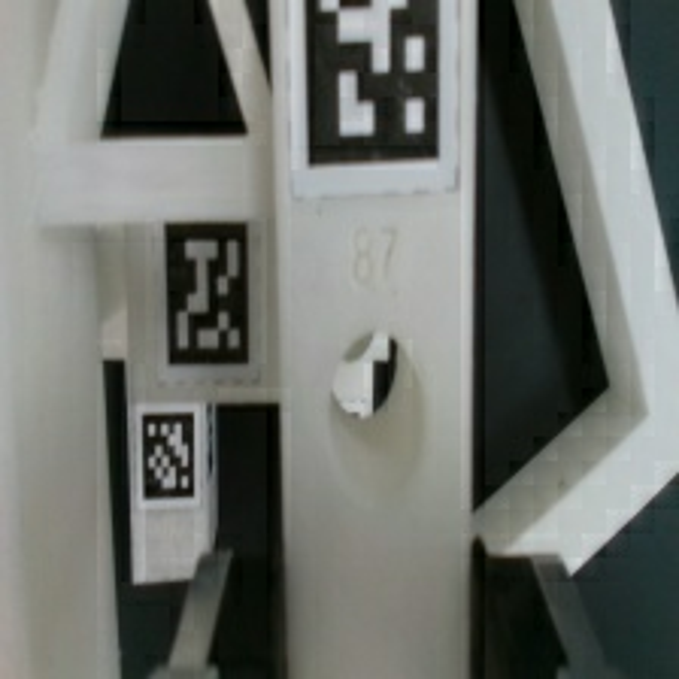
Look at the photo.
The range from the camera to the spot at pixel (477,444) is 231 millimeters.
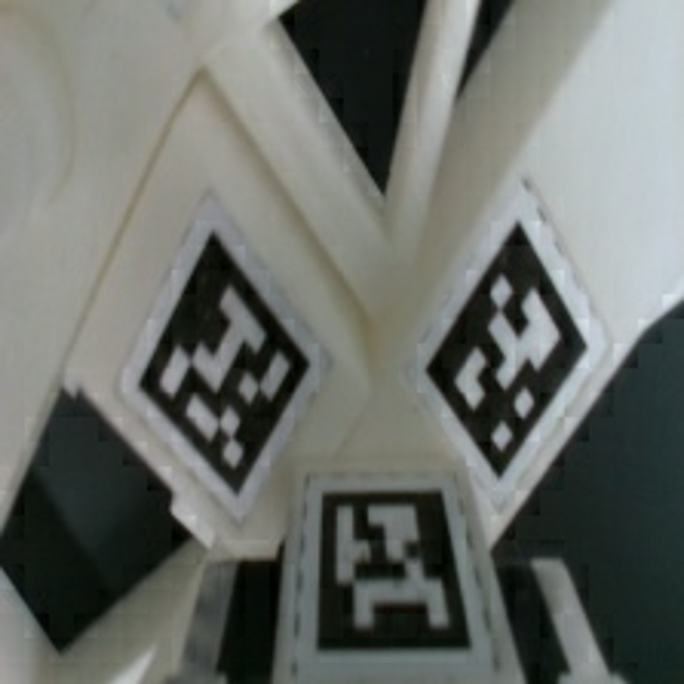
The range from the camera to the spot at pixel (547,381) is 87 millimeters.
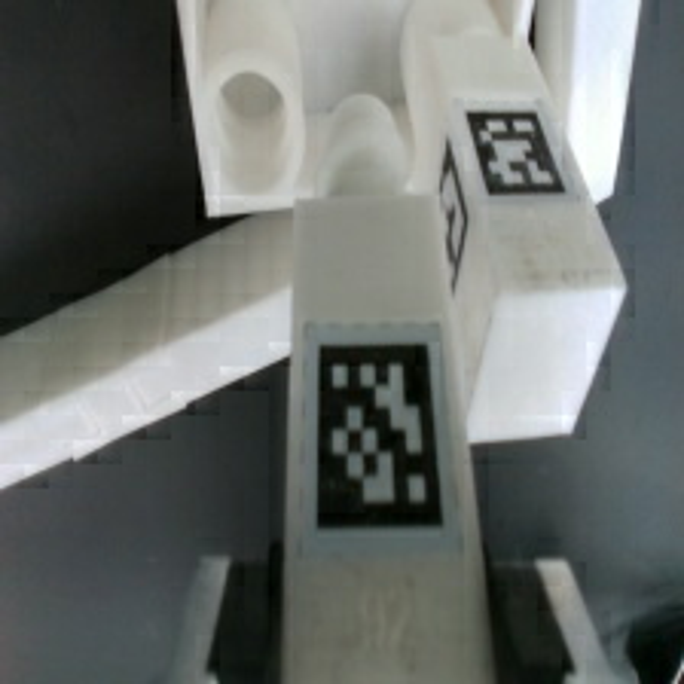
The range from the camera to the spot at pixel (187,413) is 245 millimeters.
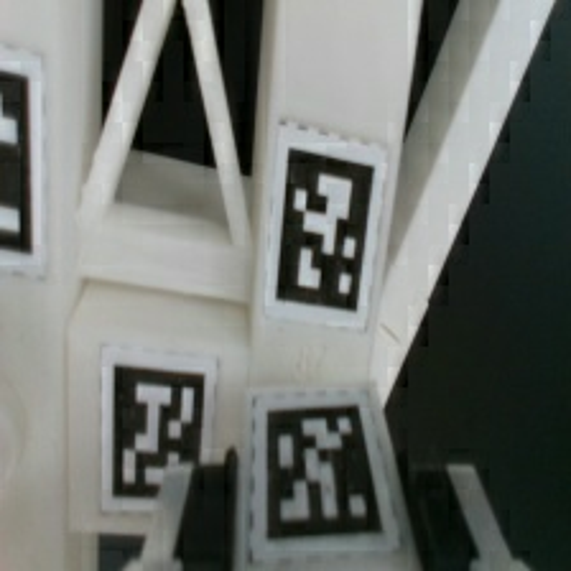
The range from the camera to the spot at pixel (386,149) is 96 millimeters.
